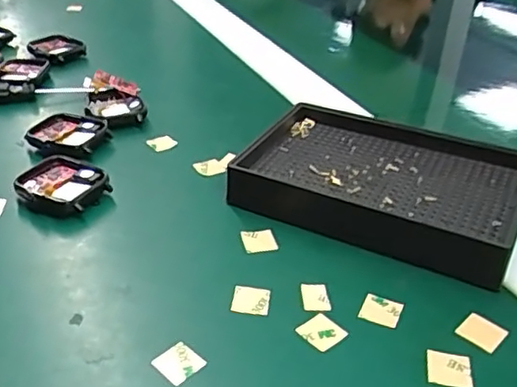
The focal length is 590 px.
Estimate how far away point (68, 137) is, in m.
0.359
